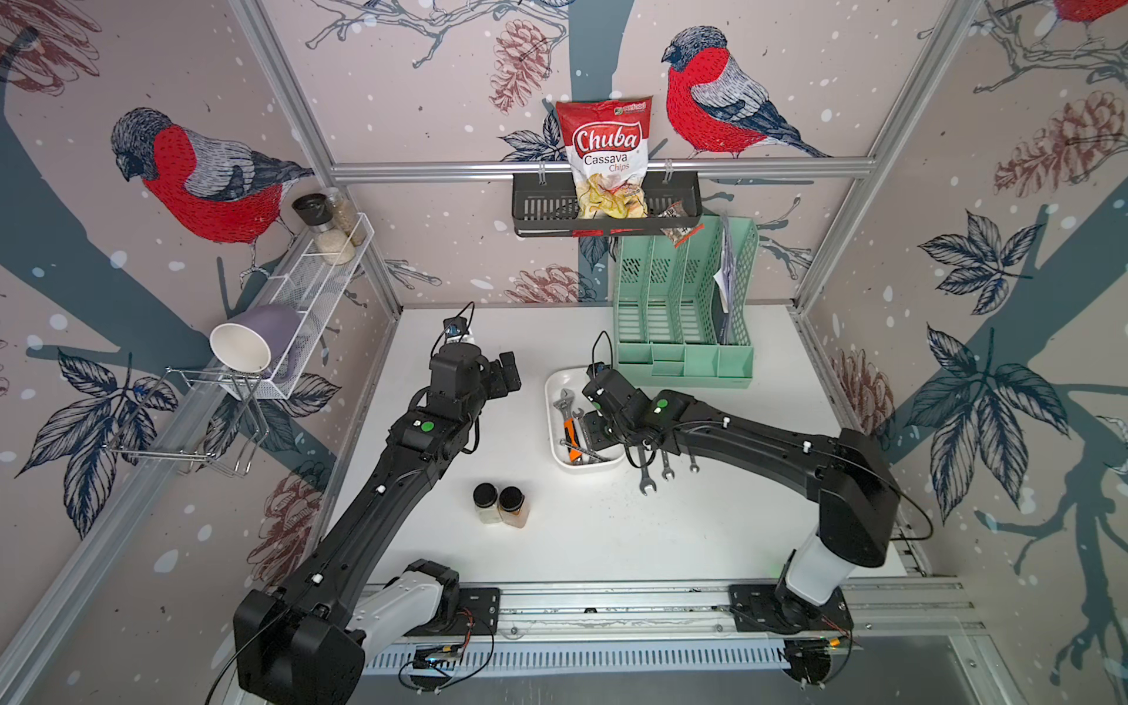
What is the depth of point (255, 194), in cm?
77.1
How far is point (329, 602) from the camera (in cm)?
39.6
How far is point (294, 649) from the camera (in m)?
0.368
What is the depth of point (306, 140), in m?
0.873
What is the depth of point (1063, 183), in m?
0.596
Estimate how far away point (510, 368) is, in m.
0.709
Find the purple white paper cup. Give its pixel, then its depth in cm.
(248, 343), 62.0 cm
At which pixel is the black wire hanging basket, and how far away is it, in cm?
(543, 203), 96.5 cm
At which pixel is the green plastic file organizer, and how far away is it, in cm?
(685, 302), 123.3 cm
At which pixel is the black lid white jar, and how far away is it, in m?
(315, 209), 0.792 m
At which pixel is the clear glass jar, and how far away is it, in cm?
(344, 214), 86.4 cm
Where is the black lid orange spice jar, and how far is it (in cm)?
(513, 509), 77.4 cm
